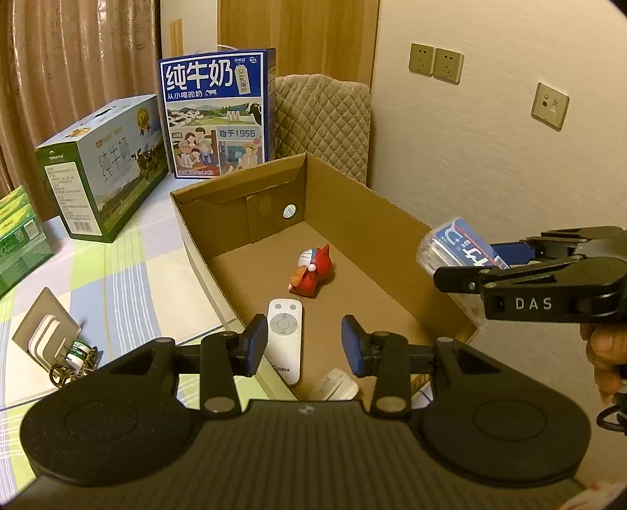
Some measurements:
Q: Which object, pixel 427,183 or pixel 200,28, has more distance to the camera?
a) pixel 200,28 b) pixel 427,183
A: b
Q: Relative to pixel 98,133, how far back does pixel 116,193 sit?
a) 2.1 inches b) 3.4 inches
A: b
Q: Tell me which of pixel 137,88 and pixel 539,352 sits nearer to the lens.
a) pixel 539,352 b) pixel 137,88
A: a
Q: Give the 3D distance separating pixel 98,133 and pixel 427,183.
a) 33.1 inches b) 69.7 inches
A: a
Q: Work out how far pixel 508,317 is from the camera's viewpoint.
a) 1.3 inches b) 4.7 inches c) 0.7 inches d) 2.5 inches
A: b
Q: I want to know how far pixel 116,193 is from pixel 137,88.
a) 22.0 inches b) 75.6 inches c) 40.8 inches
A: c
